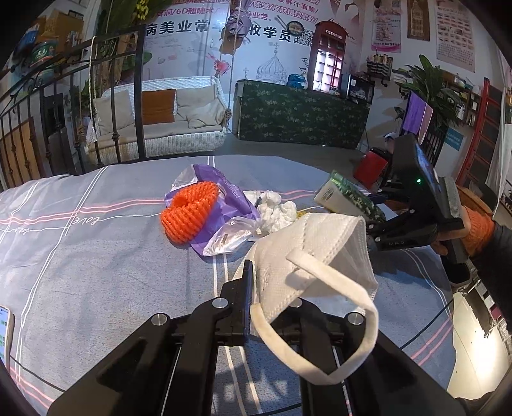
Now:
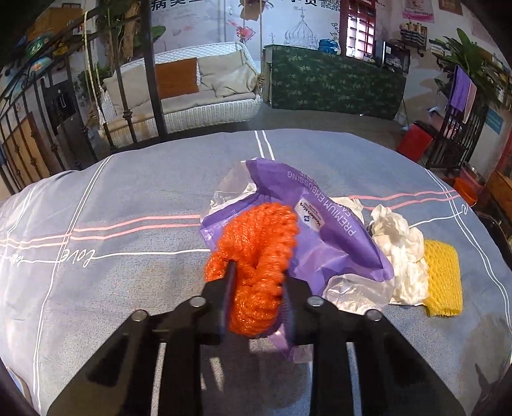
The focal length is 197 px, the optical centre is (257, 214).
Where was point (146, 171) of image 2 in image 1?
[134, 176]
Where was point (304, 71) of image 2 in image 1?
[270, 105]
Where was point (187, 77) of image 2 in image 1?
[165, 106]
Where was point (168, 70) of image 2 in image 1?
[150, 98]
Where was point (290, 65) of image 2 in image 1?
[259, 99]
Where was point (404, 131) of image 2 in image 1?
[363, 158]
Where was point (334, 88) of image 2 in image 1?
[298, 121]
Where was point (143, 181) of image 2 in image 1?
[133, 182]
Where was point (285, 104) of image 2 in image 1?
[251, 136]
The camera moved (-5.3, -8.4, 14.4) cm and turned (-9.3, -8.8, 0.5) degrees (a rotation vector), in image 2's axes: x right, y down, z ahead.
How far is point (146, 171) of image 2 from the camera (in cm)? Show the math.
Same point in image 1: (134, 176)
Lens distortion: too large to triangulate
Estimated depth ≈ 27.0 cm
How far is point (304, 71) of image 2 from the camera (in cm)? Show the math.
Same point in image 1: (270, 105)
Lens distortion: too large to triangulate
Estimated depth ≈ 162.6 cm
